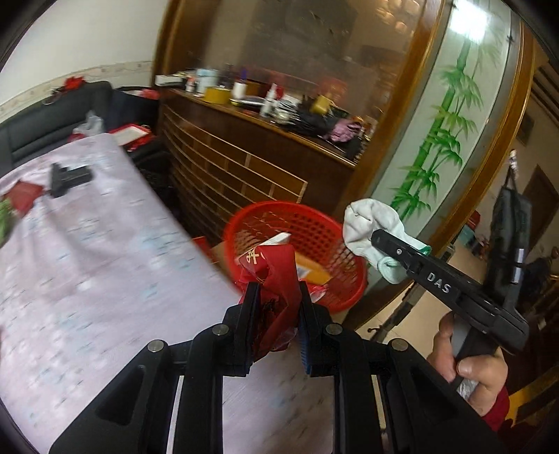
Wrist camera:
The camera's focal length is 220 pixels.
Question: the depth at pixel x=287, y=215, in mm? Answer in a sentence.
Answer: The distance between the lens and pixel x=287, y=215 is 376mm.

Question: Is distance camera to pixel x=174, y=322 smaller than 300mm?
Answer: yes

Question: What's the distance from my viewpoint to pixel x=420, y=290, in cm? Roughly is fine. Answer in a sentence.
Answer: The camera sees pixel x=420, y=290 at a depth of 63cm.

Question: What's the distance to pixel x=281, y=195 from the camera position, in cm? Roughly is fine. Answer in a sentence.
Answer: The camera is separated from pixel x=281, y=195 by 66cm.

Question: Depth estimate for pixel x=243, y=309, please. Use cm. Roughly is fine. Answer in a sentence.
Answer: The depth of pixel x=243, y=309 is 8cm.

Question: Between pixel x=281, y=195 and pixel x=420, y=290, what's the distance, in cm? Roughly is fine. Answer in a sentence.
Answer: The real-world distance between pixel x=281, y=195 and pixel x=420, y=290 is approximately 59cm.

